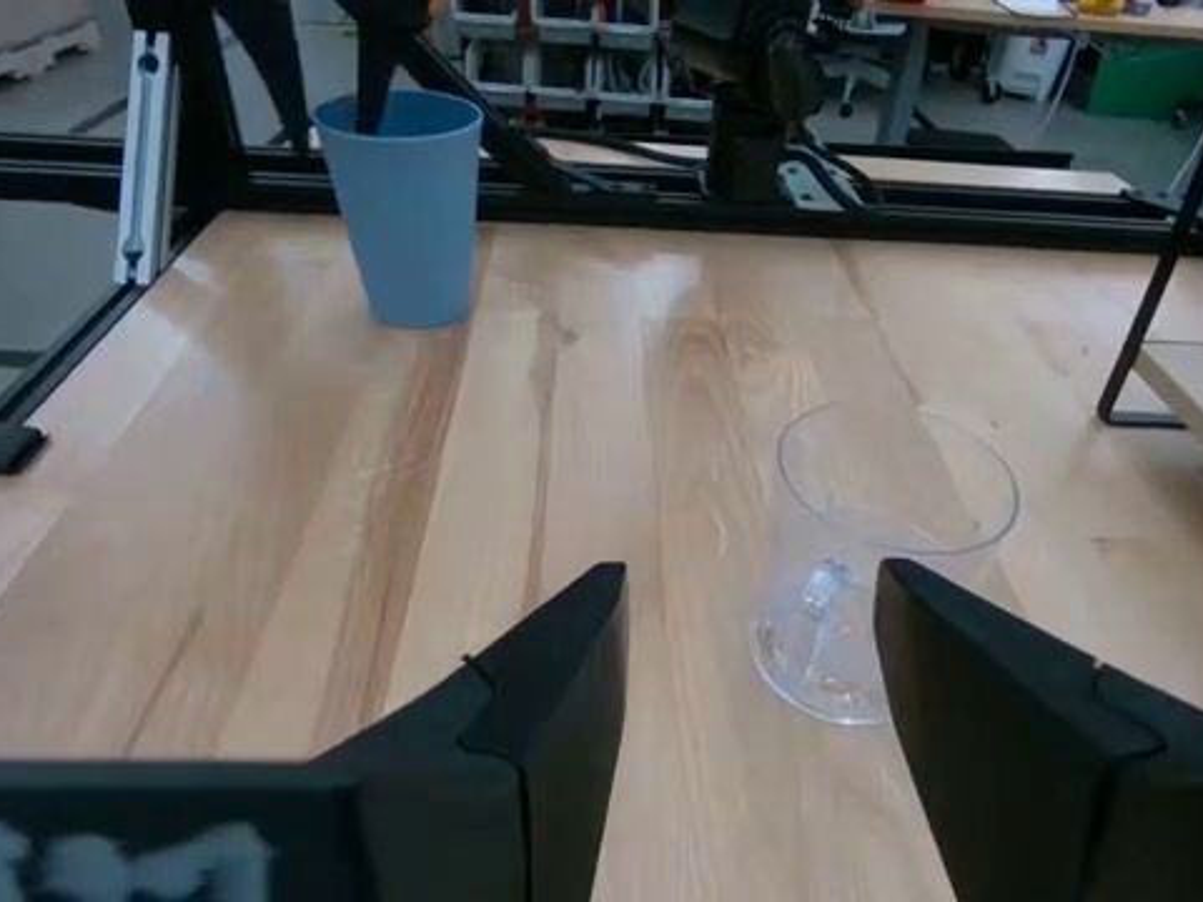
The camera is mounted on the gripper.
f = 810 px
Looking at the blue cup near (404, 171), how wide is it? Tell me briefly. 2.5 inches, roughly.
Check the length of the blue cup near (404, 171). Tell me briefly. My estimate is 4.8 inches.
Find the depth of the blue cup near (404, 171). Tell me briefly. About 14.9 inches from the camera.
